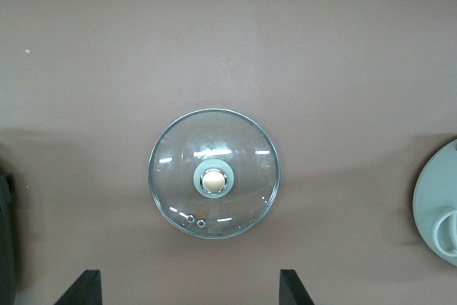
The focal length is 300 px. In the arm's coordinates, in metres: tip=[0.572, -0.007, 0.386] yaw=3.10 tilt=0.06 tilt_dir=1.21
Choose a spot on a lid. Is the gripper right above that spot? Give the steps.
Lid: pixel (213, 164)
Where the gripper would land: (208, 165)
Error right in the image ≈ 0.008 m
Error up in the image ≈ 0.001 m
Image right, in the arm's axes = (cos(yaw), sin(yaw)) = (cos(3.10), sin(3.10)) = (-0.999, 0.042)
Image up, in the arm's axes = (-sin(yaw), cos(yaw)) = (-0.042, -0.999)
Move = error right · image right + error up · image up = 0.008 · (-0.999, 0.042) + 0.001 · (-0.042, -0.999) = (-0.008, -0.001) m
Goal = tip + move = (0.572, -0.007) + (-0.008, -0.001) = (0.564, -0.008) m
Distance to move = √((-0.008)² + (-0.001)²) = 0.008 m
Lined up (within 0.02 m)? 0.008 < 0.02, so yes
